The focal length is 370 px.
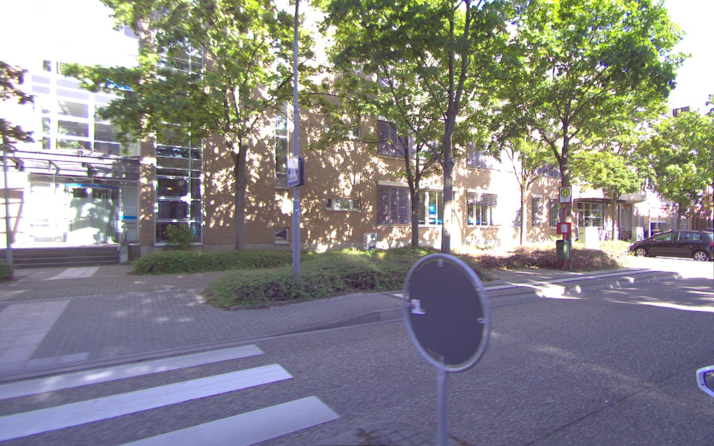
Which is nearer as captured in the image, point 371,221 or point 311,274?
point 311,274

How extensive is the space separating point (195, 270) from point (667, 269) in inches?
646

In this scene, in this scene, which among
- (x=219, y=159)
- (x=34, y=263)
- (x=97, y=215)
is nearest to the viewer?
(x=34, y=263)

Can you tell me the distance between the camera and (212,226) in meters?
16.4

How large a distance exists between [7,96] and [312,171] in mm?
13566

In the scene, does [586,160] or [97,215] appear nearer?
[97,215]

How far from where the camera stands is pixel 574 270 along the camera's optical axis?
1250 centimetres

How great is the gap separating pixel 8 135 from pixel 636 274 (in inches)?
656

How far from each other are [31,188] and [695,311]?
24.7 meters

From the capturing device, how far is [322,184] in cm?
1975

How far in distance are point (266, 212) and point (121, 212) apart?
826 cm

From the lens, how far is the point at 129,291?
8.07 meters

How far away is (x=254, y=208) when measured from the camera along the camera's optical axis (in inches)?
683

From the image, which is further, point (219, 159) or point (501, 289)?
point (219, 159)

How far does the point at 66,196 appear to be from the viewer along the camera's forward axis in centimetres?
1726

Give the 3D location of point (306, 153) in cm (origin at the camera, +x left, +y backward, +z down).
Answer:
(279, -1927, -364)

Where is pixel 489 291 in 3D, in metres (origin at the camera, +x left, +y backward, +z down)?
(-2.99, -8.41, 1.45)

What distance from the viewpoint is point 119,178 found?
62.4 feet

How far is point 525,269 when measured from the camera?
41.2ft

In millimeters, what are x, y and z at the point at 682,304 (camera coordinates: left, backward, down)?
(-6598, -7488, 1551)

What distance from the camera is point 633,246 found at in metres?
21.3

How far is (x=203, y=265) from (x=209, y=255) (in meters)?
0.46

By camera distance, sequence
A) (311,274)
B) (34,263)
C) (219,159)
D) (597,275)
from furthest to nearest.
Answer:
(219,159), (34,263), (597,275), (311,274)
